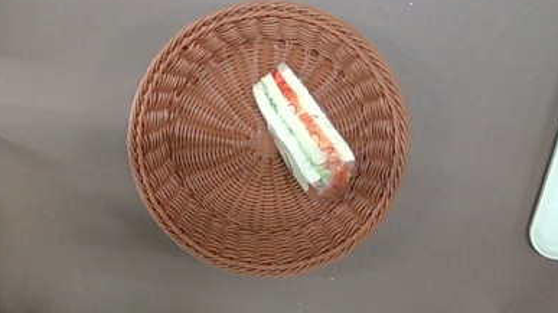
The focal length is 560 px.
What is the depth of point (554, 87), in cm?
60.4
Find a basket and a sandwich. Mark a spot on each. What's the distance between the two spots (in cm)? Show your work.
Basket: pixel (196, 185), depth ≈ 64.5 cm
Sandwich: pixel (303, 129), depth ≈ 54.2 cm
Offset across the image ≈ 12.6 cm
Depth offset = 64.5 - 54.2 = 10.3 cm
Straight-line distance = sqrt(offset across the image^2 + depth offset^2) = sqrt(12.6^2 + 10.3^2) = 16.3 cm
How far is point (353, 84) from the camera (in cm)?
60.2
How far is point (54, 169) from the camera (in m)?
0.666
